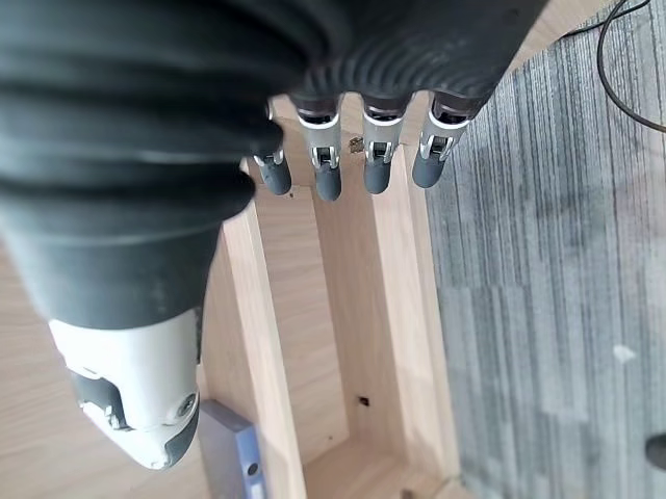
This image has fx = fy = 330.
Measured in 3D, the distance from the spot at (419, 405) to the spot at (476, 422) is 12.5 cm.
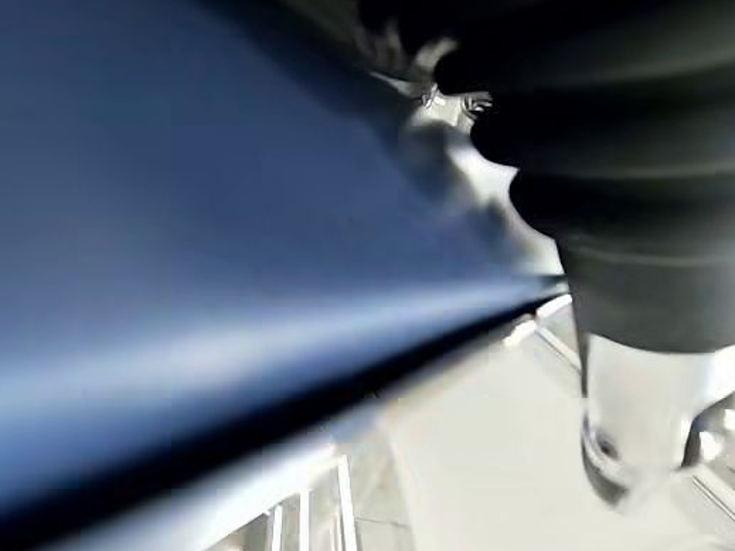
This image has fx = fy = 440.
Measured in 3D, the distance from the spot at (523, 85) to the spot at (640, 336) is 4.7 cm.
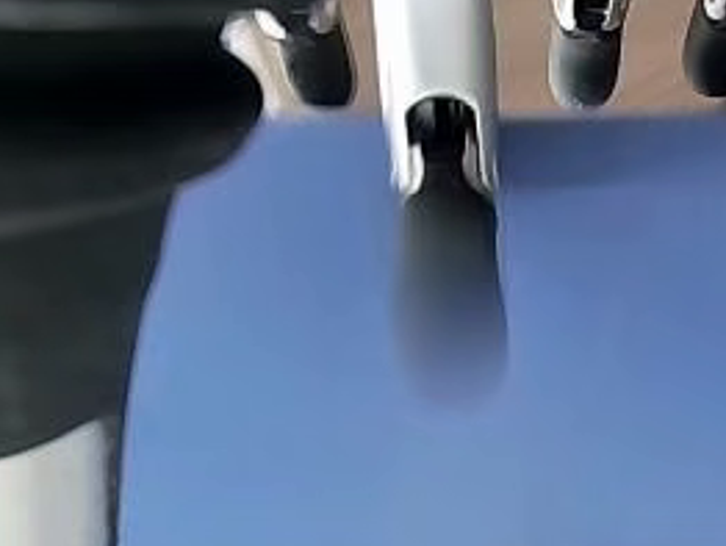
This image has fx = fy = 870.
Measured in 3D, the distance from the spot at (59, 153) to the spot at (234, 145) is 1.5 cm.
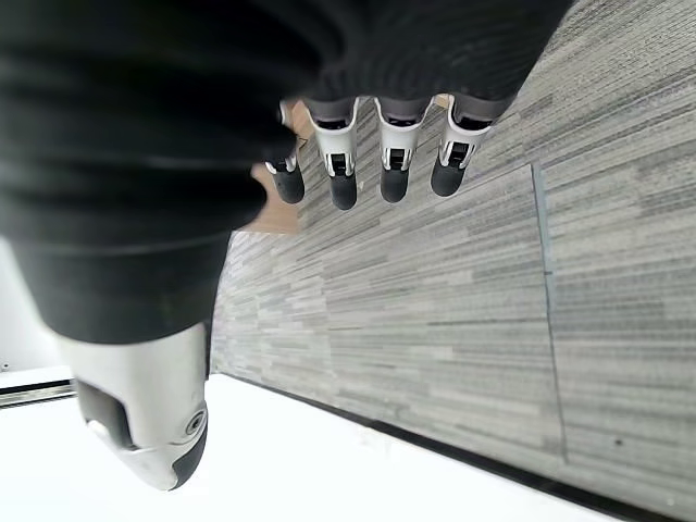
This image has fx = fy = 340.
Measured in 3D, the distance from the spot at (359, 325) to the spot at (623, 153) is 85.2 cm.
